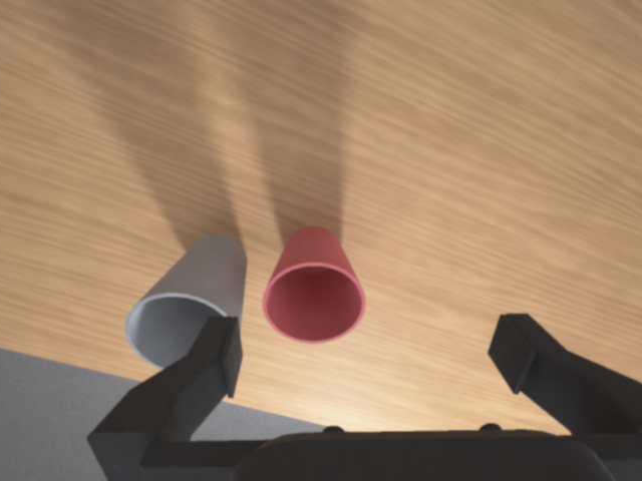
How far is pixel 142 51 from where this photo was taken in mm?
246

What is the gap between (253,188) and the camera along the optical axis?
30.1 centimetres

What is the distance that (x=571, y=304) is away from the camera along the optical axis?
1.244ft

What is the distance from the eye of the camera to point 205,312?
1.019ft

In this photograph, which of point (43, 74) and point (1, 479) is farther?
point (1, 479)

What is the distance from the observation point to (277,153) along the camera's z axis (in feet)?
0.94

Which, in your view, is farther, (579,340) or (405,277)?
(579,340)

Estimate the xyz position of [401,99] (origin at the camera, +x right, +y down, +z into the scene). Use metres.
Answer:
(0.066, -0.116, 0.269)

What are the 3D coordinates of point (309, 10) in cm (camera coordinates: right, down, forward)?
(-0.9, -16.8, 23.8)

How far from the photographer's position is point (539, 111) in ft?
0.91

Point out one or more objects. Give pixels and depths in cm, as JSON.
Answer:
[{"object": "cup", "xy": [313, 290], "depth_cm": 32.5}]

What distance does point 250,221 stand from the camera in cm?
31.7

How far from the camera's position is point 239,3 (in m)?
0.23

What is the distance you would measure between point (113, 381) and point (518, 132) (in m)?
1.57

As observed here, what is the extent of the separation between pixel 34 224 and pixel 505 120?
0.45 m

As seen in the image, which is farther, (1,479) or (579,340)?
(1,479)

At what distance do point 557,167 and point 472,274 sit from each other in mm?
126

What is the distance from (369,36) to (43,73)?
0.26 metres
